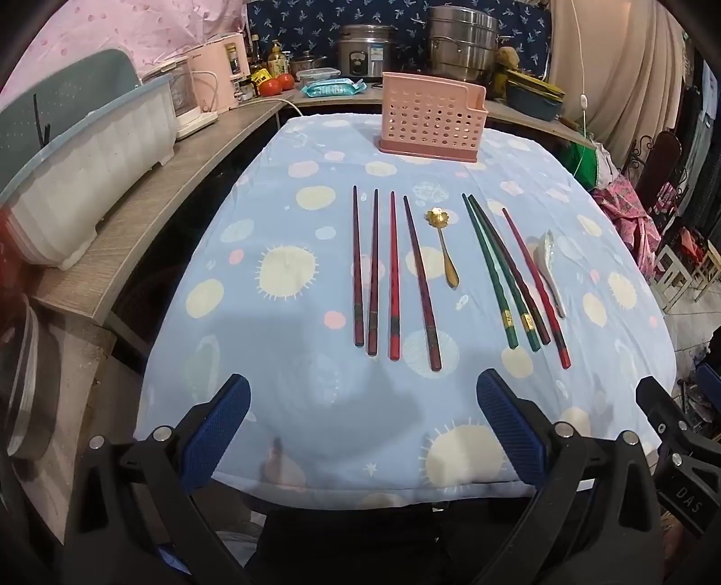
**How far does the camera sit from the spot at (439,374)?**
21.2 centimetres

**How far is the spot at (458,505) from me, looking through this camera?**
14.9 centimetres

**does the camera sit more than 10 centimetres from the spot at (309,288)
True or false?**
true

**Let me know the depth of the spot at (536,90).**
59.9 centimetres

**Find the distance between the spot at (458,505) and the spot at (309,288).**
23.2 centimetres

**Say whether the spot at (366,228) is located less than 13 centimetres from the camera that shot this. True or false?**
false

